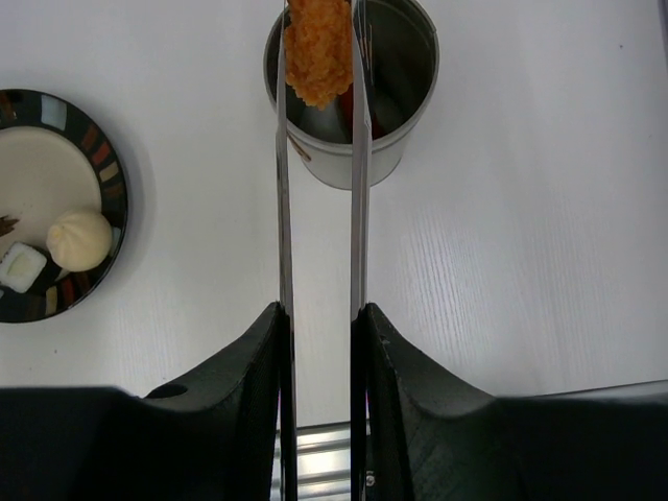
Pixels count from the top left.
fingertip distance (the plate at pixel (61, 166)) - 15 inches
